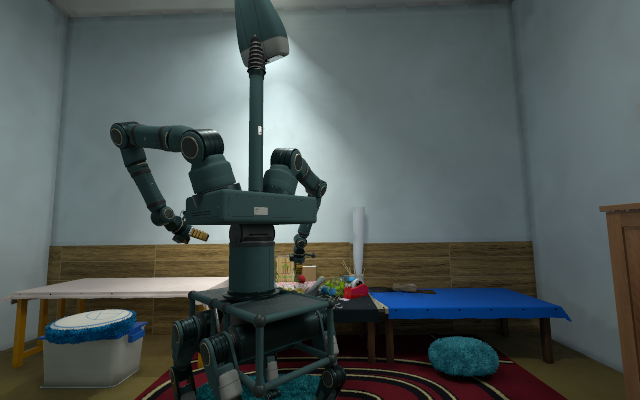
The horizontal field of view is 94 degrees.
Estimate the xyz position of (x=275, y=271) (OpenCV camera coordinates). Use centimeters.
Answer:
(-31.9, 51.2, 214.1)

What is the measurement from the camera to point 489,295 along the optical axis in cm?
184.5

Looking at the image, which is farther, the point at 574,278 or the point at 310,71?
the point at 310,71

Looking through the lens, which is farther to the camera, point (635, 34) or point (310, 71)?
point (310, 71)

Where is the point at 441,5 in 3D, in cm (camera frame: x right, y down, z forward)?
(94.4, -151.1, 232.2)

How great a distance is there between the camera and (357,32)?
2.32 meters

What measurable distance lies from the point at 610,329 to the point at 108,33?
383.8 centimetres

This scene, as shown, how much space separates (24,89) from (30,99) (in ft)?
0.22

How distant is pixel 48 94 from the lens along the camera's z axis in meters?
2.22

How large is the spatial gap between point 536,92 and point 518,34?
1.736 ft

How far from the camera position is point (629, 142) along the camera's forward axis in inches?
56.13

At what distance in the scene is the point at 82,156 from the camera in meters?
2.28

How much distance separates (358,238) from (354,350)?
69.4cm

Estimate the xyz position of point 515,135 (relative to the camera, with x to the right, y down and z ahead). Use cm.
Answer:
(144.1, -47.5, 220.2)

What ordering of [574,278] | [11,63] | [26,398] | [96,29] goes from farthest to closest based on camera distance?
[96,29], [11,63], [574,278], [26,398]

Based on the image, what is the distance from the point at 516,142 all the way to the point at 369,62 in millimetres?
1241

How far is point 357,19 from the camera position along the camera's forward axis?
2329mm

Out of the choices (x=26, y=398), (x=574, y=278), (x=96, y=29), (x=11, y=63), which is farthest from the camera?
(x=96, y=29)

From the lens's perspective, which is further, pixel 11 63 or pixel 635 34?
pixel 11 63

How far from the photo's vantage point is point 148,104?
7.559ft

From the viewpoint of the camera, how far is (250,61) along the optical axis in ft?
3.68

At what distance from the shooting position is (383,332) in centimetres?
207.8

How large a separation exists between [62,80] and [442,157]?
2983 millimetres
